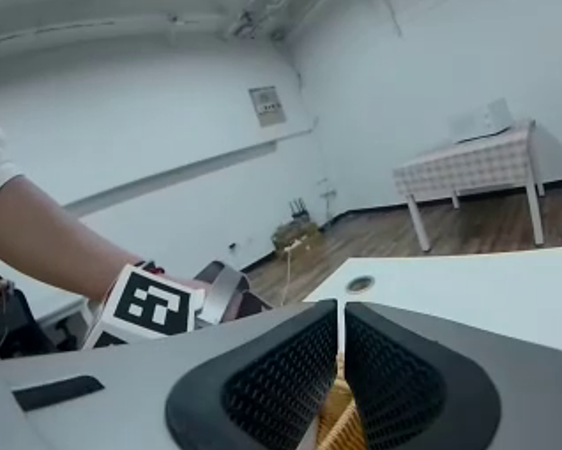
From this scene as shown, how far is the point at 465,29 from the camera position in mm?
1640

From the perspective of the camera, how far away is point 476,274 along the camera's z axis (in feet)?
1.32

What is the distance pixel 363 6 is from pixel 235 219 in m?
2.96

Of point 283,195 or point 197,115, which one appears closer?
point 197,115

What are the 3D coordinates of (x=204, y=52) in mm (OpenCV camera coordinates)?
(-1045, -2070, 2892)

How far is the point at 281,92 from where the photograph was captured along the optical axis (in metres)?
3.46

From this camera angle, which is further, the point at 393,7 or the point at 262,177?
the point at 262,177

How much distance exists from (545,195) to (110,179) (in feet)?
13.76

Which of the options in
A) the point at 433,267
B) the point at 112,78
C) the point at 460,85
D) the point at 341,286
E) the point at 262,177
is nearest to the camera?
the point at 433,267

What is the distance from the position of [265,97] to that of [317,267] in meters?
2.29

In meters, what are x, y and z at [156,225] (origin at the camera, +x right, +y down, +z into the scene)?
(-1.315, 0.029, 2.832)

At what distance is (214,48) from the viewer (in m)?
2.95

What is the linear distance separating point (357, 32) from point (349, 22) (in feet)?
0.64

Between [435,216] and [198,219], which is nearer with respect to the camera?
[435,216]

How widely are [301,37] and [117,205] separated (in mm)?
3152

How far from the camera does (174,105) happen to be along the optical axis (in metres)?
2.79

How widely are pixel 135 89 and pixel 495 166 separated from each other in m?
3.39

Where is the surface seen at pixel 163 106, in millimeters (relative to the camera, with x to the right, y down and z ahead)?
(-1346, -1240, 2740)

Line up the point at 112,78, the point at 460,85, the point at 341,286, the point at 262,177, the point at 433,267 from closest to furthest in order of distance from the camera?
1. the point at 433,267
2. the point at 341,286
3. the point at 460,85
4. the point at 112,78
5. the point at 262,177

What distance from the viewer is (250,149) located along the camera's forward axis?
10.841 ft

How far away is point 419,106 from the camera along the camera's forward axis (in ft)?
7.82

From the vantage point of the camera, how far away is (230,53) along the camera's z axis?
10.035 feet

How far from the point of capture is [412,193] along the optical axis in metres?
1.88
